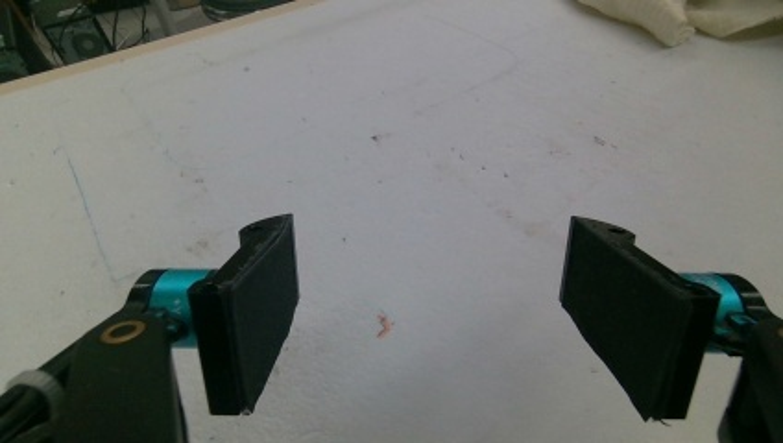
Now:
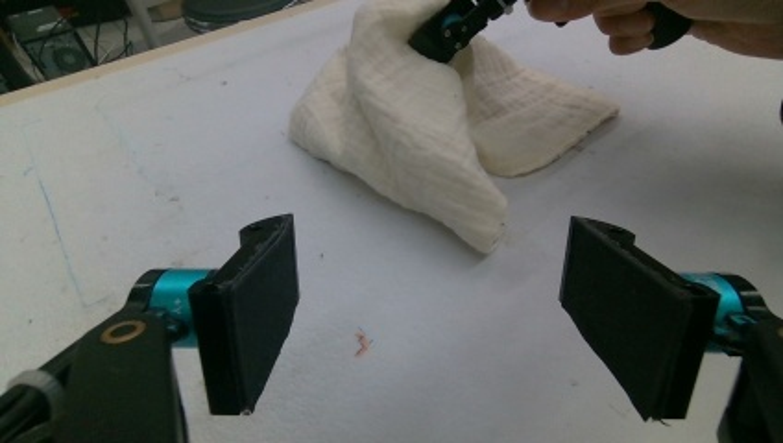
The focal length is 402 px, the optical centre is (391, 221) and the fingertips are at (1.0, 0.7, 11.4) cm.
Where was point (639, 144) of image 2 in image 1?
[663, 140]
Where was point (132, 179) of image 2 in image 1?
[157, 160]
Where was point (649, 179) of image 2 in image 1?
[672, 174]
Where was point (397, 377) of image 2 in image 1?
[419, 358]
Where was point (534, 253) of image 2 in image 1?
[555, 243]
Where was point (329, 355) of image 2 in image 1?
[351, 335]
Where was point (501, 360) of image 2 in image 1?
[520, 345]
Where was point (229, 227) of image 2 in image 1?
[253, 210]
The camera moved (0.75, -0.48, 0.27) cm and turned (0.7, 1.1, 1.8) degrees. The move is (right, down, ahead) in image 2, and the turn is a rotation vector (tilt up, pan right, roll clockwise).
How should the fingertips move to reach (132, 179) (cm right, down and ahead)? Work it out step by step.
Match in image 1: (157, 160)
Lens distortion: small, but the point shifts too little to triangulate reliably
Depth by eye: about 25.7 cm
Right of the camera: about -16.8 cm
Down from the camera: about -2.7 cm
Offset = (right, down, depth) - fingertips = (-16.8, -2.7, 25.7) - (1.0, 0.7, 11.4) = (-17.8, -3.4, 14.3) cm
Is that point where the fingertips would close? no
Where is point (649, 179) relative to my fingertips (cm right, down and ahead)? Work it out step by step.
Match in image 1: (672, 174)
Lens distortion: small
With the camera's turn undone = (672, 174) rotated by (-0.7, -1.1, -1.8) degrees = (659, 171)
Shift in x = 659 - 649 = 10 px
Pixels from centre = 659 - 391 = 268 px
Depth = (focal length * move right - pixels from centre * move ahead) / shift = (402 * 0.75 - 268 * 0.27) / 10 = (301.5 - 72.36) / 10 = 229.14 / 10 = 22.9 cm
Right of the camera = (x - centre x) * depth / focal length = (649 - 391) * 22.9 / 402 = 14.7 cm
Down from the camera = (y - centre y) * depth / focal length = (179 - 221) * 22.9 / 402 = -2.4 cm
Offset = (right, down, depth) - fingertips = (14.7, -2.4, 22.9) - (1.0, 0.7, 11.4) = (13.7, -3.1, 11.5) cm
Is that point where the fingertips would close? no
